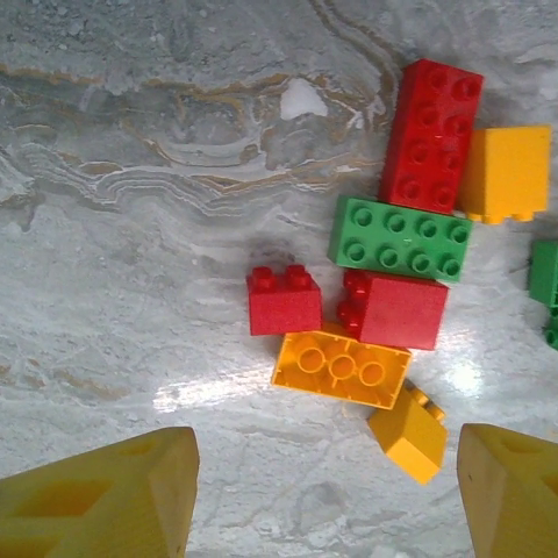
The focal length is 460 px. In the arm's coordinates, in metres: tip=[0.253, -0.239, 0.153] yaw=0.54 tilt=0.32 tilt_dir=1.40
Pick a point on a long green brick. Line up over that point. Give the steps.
Long green brick: at (400, 240)
Where the gripper would land: (273, 312)
Offset right in the image ≈ 0.061 m
Offset up in the image ≈ 0.028 m
Image right, in the arm's axes = (cos(yaw), sin(yaw)) = (cos(0.54), sin(0.54)) = (0.858, 0.514)
Image up, in the arm's axes = (-sin(yaw), cos(yaw)) = (-0.514, 0.858)
Move = offset right * image right + offset up * image up = 0.061 * (0.858, 0.514) + 0.028 * (-0.514, 0.858) = (0.038, 0.055) m
New position = tip + move = (0.253, -0.239) + (0.038, 0.055) = (0.291, -0.184) m
Distance to move = sqrt(0.038^2 + 0.055^2) = 0.067 m
Lined up already (within 0.02 m)? 0.067 >= 0.02, so no
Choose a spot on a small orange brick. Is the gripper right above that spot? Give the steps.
Small orange brick: at (408, 433)
Where the gripper would land: (273, 312)
Offset right in the image ≈ 0.066 m
Offset up in the image ≈ -0.069 m
Image right, in the arm's axes = (cos(yaw), sin(yaw)) = (cos(0.54), sin(0.54)) = (0.858, 0.514)
Image up, in the arm's axes = (-sin(yaw), cos(yaw)) = (-0.514, 0.858)
Move = offset right * image right + offset up * image up = 0.066 * (0.858, 0.514) + (-0.069) * (-0.514, 0.858) = (0.092, -0.025) m
New position = tip + move = (0.253, -0.239) + (0.092, -0.025) = (0.345, -0.264) m
Distance to move = sqrt(0.092^2 + (-0.025)^2) = 0.095 m
Lined up (within 0.02 m)? 0.095 >= 0.02, so no
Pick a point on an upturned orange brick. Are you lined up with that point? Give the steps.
Upturned orange brick: at (341, 366)
Where the gripper would land: (273, 312)
Offset right in the image ≈ 0.034 m
Offset up in the image ≈ -0.034 m
Image right, in the arm's axes = (cos(yaw), sin(yaw)) = (cos(0.54), sin(0.54)) = (0.858, 0.514)
Image up, in the arm's axes = (-sin(yaw), cos(yaw)) = (-0.514, 0.858)
Move = offset right * image right + offset up * image up = 0.034 * (0.858, 0.514) + (-0.034) * (-0.514, 0.858) = (0.047, -0.012) m
New position = tip + move = (0.253, -0.239) + (0.047, -0.012) = (0.300, -0.251) m
Distance to move = sqrt(0.047^2 + (-0.012)^2) = 0.049 m
Lined up (within 0.02 m)? 0.049 >= 0.02, so no
